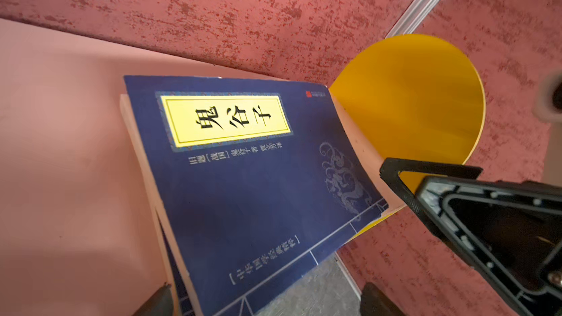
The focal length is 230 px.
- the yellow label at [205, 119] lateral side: left
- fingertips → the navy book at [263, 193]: 6 centimetres
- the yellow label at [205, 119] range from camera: 14 centimetres
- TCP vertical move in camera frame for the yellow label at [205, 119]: up
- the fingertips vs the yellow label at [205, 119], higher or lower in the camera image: lower
